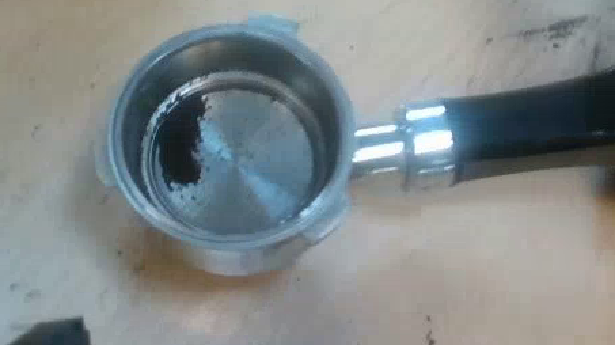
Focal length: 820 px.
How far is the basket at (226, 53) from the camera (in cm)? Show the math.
Real size ≈ 6.2 cm
Edges: (147, 223), (327, 65)
Size in the image = √((327 − 147)² + (223 − 65)²) = 240 px
Depth = focal length × real size ÷ size in the image = 820 × 6.2 ÷ 240 = 21.2 cm
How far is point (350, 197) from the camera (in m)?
0.25
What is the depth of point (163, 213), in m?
0.20
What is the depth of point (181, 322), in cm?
22.1
